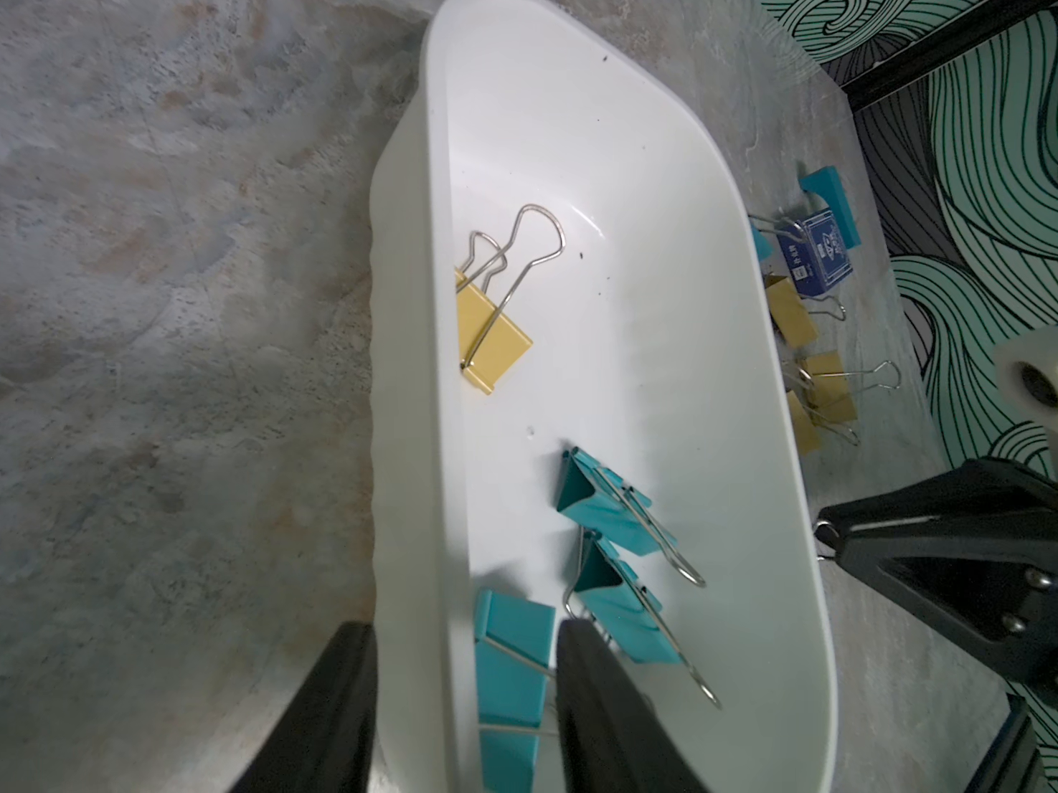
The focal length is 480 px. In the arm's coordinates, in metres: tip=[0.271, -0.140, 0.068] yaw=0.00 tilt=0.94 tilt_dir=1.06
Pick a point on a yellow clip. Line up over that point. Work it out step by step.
Yellow clip: pixel (506, 346)
Where the gripper would land: (466, 644)
Error right in the image ~ 0.050 m
Error up in the image ~ 0.084 m
Image right, in the arm's axes = (cos(yaw), sin(yaw)) = (cos(0.00), sin(0.00)) = (1.000, 0.000)
Image up, in the arm's axes = (-sin(yaw), cos(yaw)) = (0.000, 1.000)
Move = error right * image right + error up * image up = 0.050 * (1.000, 0.000) + 0.084 * (0.000, 1.000) = (0.050, 0.084) m
Goal = tip + move = (0.271, -0.140) + (0.050, 0.084) = (0.321, -0.056) m
Length of the move = sqrt(0.050**2 + 0.084**2) = 0.098 m
Lined up before the move (within 0.02 m)? 0.098 >= 0.02, so no
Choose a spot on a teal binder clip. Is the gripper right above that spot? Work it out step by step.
Teal binder clip: pixel (597, 498)
Where the gripper would land: (466, 644)
Error right in the image ~ 0.089 m
Error up in the image ~ 0.032 m
Image right, in the arm's axes = (cos(yaw), sin(yaw)) = (cos(0.00), sin(0.00)) = (1.000, 0.000)
Image up, in the arm's axes = (-sin(yaw), cos(yaw)) = (0.000, 1.000)
Move = error right * image right + error up * image up = 0.089 * (1.000, 0.000) + 0.032 * (0.000, 1.000) = (0.089, 0.032) m
Goal = tip + move = (0.271, -0.140) + (0.089, 0.032) = (0.360, -0.108) m
Length of the move = sqrt(0.089**2 + 0.032**2) = 0.095 m
Lined up (within 0.02 m)? 0.095 >= 0.02, so no
